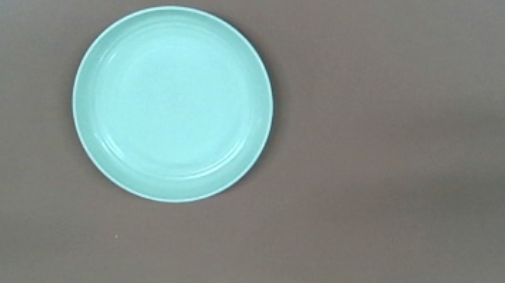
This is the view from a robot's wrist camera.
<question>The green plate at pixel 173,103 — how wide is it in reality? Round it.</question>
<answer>20 centimeters.</answer>
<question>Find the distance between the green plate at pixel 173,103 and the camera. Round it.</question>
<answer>57 centimeters.</answer>
